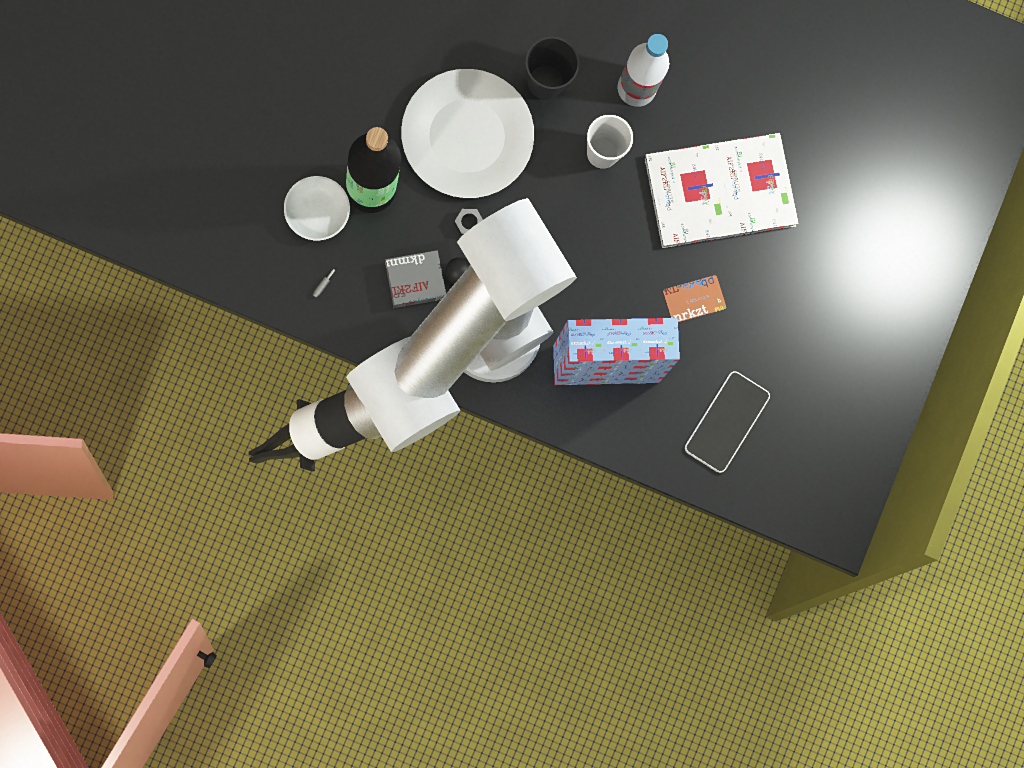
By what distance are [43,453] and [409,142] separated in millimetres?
736

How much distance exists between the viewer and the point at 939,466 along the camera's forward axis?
3570mm

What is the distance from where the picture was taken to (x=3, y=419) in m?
4.511

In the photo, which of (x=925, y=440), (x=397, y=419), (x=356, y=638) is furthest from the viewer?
(x=356, y=638)

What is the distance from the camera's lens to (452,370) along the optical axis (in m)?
3.351

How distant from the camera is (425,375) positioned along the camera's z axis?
11.006 ft

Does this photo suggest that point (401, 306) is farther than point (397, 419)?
Yes

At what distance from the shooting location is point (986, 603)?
460.5 centimetres

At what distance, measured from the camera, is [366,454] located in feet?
14.943

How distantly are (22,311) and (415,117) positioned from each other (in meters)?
1.016

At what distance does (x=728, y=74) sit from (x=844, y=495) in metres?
0.671

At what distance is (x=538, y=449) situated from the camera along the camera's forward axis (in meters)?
4.582

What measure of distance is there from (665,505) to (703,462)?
2.460 feet

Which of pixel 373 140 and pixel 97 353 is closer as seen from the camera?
pixel 373 140

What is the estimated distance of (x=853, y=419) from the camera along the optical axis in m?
3.879

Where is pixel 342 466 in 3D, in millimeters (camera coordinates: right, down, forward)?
(-300, 146, 4548)

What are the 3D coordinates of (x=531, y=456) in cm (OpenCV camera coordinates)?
(3.5, 12.9, 457.9)

